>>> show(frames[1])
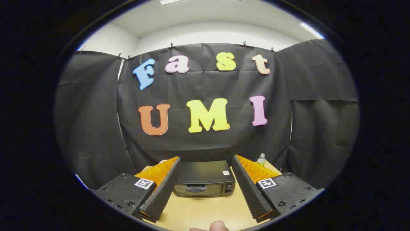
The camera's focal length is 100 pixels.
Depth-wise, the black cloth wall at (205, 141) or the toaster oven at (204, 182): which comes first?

toaster oven

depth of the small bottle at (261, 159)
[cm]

59.7

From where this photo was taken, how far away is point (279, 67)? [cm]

88.1

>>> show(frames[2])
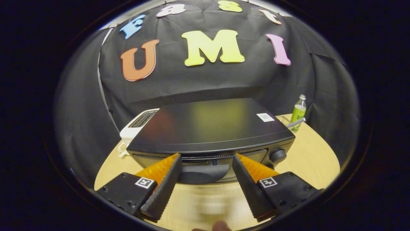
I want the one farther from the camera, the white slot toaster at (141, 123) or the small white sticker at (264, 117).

white slot toaster

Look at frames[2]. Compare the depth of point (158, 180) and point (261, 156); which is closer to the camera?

point (158, 180)

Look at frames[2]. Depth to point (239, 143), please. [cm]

15.0

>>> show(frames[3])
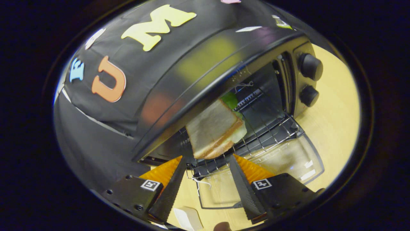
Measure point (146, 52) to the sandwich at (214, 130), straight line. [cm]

57.1

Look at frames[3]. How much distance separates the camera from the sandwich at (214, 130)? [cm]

15.6

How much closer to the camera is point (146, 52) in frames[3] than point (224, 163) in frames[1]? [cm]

23.9

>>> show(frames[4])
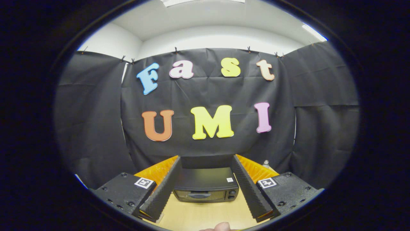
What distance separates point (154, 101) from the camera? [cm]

88.9

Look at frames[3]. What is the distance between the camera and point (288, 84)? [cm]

9.0

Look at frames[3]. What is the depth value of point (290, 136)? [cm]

14.1

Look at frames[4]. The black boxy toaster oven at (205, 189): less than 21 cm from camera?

no

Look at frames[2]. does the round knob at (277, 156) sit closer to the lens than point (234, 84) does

yes

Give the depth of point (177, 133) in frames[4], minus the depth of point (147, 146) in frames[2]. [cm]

71.9

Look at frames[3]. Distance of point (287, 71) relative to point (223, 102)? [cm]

11.9

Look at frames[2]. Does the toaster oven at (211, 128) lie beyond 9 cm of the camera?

yes

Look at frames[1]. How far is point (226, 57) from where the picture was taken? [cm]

88.1

